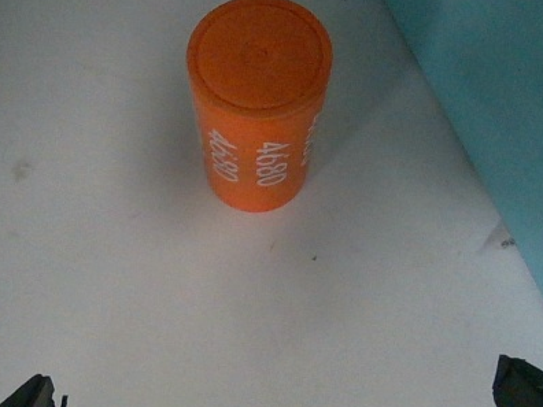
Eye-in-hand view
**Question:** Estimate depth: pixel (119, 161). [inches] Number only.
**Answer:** 9.6

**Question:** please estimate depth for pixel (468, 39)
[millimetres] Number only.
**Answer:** 216

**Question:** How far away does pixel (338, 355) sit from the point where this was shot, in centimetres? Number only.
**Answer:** 22.2

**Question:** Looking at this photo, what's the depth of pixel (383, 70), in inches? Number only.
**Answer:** 10.8

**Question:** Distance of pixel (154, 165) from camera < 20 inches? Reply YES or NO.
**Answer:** YES

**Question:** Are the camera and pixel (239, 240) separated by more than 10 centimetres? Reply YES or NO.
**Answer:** YES

